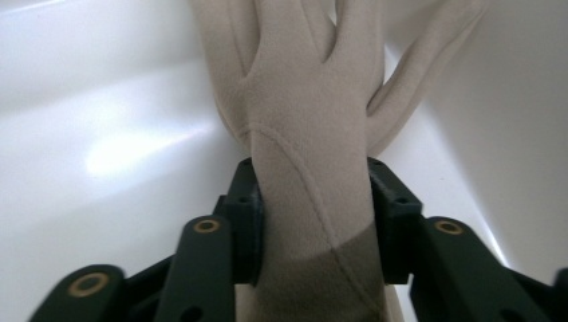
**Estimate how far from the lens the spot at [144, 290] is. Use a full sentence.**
The depth of the spot at [144, 290] is 65 mm.

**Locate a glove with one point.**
[304, 167]

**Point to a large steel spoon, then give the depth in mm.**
I can't spot any large steel spoon.

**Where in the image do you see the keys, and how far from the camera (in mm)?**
I don't see the keys anywhere in the frame.

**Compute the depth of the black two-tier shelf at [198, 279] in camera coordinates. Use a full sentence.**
I don't see any black two-tier shelf in this image.

